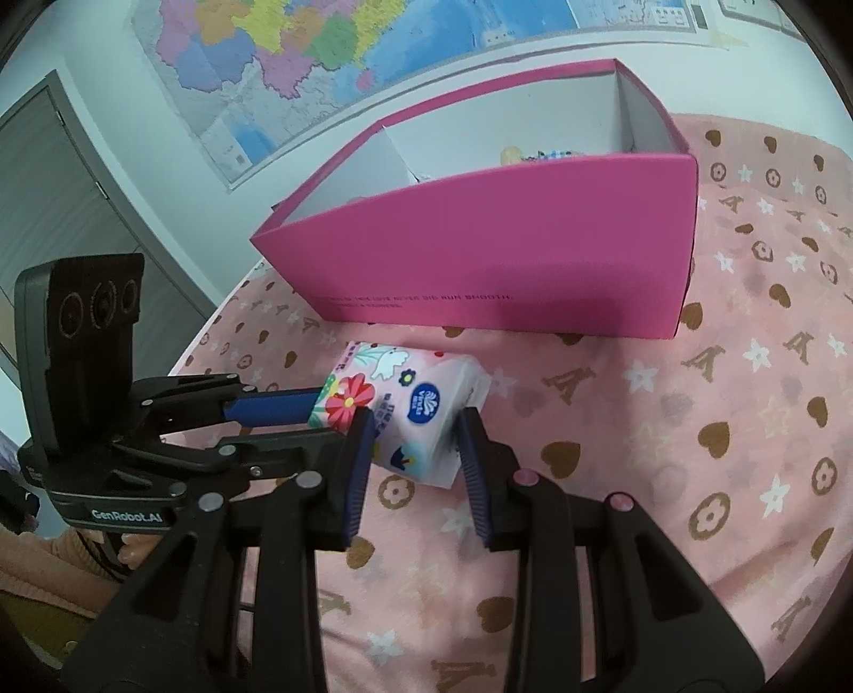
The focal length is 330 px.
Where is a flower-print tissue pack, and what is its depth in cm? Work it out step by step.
Location: (416, 391)
Endpoints: (376, 464), (420, 349)
Size in pixels = sqrt((420 - 376)^2 + (464 - 349)^2) = 123 px
Actual size: about 5.1 cm
Depth = focal length * actual size / size in pixels = 330 * 5.1 / 123 = 13.7 cm
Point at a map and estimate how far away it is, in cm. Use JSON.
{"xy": [267, 71], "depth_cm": 35.7}
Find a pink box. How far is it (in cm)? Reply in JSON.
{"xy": [425, 222], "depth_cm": 15.2}
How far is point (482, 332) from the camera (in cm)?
20.8
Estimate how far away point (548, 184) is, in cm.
10.8
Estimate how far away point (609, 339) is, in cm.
16.0
